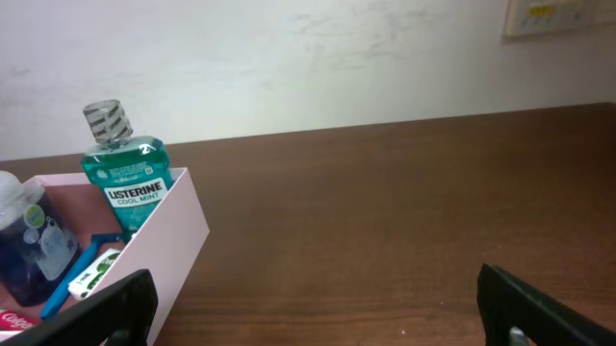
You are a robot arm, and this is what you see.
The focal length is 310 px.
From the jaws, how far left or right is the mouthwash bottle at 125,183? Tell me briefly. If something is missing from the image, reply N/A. From here, 179 mm to the left.
